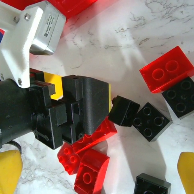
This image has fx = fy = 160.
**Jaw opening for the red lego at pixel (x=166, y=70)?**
Approximately 3.4 cm.

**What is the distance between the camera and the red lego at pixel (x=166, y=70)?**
That's 17.0 cm.

